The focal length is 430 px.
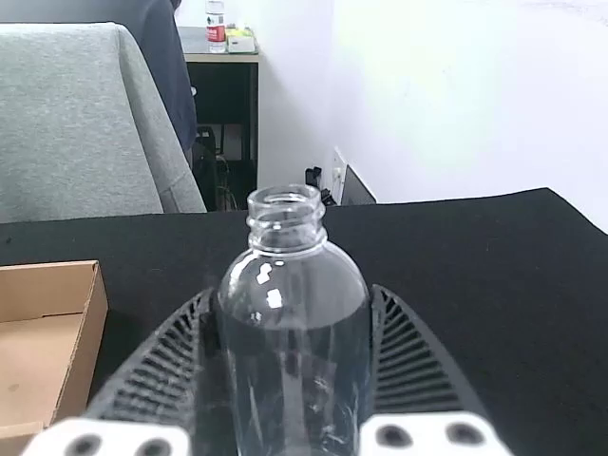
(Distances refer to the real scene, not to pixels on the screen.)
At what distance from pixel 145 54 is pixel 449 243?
0.526m

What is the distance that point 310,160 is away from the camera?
143.5 centimetres

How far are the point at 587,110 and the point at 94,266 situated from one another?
0.540m

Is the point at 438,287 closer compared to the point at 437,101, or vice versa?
the point at 438,287

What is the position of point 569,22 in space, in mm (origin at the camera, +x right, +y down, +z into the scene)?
(309, -230, 491)

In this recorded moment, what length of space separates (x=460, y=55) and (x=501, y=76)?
0.332ft

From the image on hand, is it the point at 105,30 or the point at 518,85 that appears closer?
the point at 105,30

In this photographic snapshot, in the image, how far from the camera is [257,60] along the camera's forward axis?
4.118 ft

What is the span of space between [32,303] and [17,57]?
0.282 meters

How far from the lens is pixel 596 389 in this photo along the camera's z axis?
301mm

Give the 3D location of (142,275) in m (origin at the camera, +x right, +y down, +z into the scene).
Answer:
(-0.143, 0.049, 0.394)

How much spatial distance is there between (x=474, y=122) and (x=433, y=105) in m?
0.114

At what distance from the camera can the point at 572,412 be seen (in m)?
0.286

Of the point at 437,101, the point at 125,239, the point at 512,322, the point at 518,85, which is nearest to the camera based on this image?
the point at 512,322

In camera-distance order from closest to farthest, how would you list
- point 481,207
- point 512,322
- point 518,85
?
point 512,322
point 481,207
point 518,85

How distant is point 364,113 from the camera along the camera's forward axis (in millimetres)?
1049

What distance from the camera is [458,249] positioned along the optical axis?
43.5 centimetres

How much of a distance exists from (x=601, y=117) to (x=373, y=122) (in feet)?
1.864

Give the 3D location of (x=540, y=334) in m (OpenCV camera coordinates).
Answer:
(0.191, 0.089, 0.343)

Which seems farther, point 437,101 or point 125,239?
point 437,101

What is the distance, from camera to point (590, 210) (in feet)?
1.647

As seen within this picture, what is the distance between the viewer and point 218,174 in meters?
1.482

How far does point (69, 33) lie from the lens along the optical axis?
0.464m
